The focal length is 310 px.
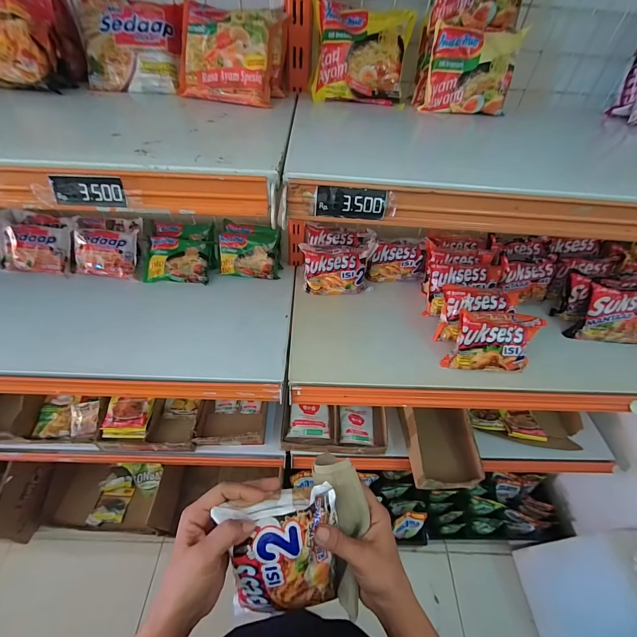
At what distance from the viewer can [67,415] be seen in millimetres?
834

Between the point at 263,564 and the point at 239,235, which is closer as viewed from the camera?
the point at 263,564

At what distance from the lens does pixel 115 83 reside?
466 millimetres

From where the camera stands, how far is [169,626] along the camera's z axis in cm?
25.7

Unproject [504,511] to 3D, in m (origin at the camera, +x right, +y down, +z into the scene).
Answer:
(0.631, 0.655, 1.063)

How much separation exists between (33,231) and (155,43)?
0.499m

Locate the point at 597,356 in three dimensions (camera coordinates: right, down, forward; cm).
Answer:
(63.5, 8.7, 71.3)

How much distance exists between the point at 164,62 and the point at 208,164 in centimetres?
30.4

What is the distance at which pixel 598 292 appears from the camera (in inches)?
23.95

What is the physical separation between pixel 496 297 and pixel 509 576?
1.122m

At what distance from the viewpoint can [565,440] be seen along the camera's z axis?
0.884 meters

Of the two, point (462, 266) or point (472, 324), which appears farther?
point (462, 266)

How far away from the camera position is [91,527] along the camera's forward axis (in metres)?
1.075

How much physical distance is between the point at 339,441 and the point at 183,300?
20.18 inches

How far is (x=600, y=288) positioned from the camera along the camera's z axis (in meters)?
0.608

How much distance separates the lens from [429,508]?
1038 millimetres

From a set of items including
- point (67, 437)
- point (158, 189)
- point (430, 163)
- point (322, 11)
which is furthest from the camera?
point (67, 437)

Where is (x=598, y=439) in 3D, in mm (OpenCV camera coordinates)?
(767, 332, 859)

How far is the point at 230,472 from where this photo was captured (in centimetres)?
120.8

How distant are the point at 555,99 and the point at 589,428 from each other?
83.5 centimetres

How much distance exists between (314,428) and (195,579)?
58.4 centimetres

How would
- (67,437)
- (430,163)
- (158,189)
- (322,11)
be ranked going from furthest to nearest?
(67,437), (430,163), (322,11), (158,189)

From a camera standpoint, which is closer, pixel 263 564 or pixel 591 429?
pixel 263 564
